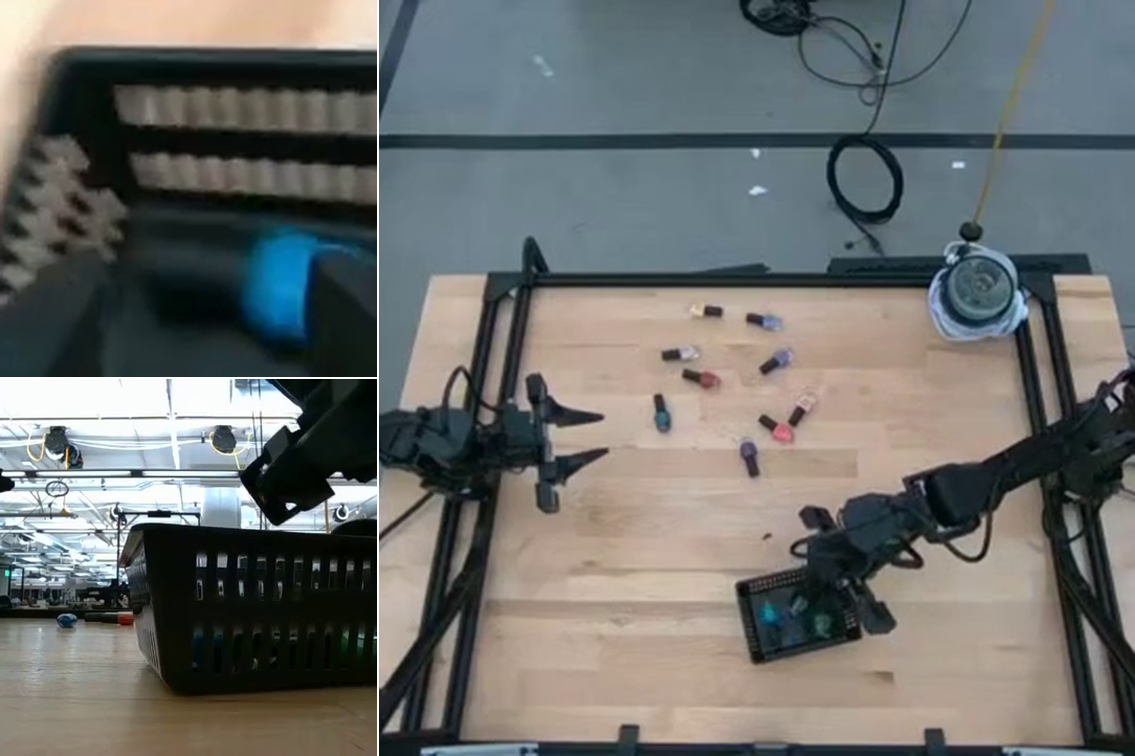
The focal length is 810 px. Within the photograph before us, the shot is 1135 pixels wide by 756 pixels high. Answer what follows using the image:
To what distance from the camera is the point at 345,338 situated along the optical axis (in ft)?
0.302

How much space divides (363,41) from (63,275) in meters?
0.181

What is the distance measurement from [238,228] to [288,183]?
0.020 meters

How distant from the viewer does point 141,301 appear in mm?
215

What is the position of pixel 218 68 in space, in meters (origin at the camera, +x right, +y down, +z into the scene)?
(0.006, -0.028, 0.187)

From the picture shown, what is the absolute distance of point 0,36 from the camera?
0.282 metres

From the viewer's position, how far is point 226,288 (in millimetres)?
213

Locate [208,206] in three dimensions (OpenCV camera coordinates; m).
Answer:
(0.005, 0.004, 0.225)

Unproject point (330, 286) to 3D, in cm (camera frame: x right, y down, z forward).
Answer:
(1.6, 1.1, 9.6)

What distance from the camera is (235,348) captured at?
20.6 cm

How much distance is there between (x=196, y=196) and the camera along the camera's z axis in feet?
0.731

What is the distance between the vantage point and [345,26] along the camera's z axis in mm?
256

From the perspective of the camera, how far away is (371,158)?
0.199 meters

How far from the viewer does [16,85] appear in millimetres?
268

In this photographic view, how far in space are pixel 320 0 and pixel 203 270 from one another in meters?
0.102
